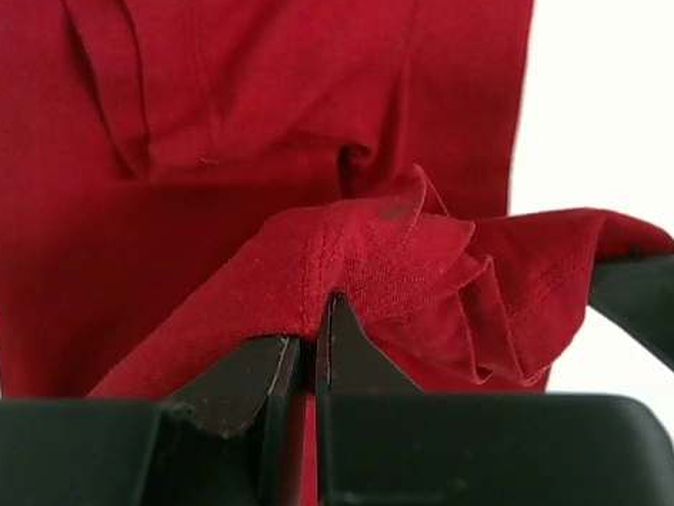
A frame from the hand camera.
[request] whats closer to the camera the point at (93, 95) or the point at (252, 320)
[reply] the point at (252, 320)
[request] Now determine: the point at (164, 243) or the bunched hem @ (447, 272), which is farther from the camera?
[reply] the point at (164, 243)
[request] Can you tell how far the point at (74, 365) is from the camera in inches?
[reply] 7.2 in
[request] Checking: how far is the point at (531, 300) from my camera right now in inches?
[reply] 7.5 in
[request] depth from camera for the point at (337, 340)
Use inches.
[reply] 4.2 in
